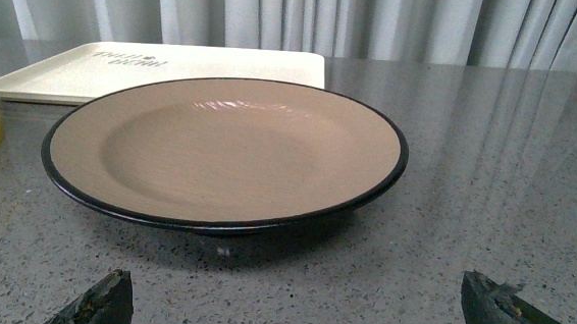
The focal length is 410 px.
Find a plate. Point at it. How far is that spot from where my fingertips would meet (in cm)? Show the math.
Where the fingertips would meet: at (287, 282), depth ≈ 10.0 cm
Plate: at (225, 146), depth ≈ 30.5 cm
Forward = object depth − fingertip depth = 30.5 − 10.0 = 20.5 cm
Right of the fingertips ≈ -3.0 cm
Down from the fingertips ≈ -5.6 cm
Total distance = √(forward² + right² + down²) = √(20.5² + (-3.0)² + (-5.6)²) = 21.5 cm
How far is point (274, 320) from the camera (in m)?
0.19
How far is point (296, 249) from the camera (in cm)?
23.2
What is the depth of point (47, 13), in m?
0.74
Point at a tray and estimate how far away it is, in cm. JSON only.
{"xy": [83, 75], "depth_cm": 54.0}
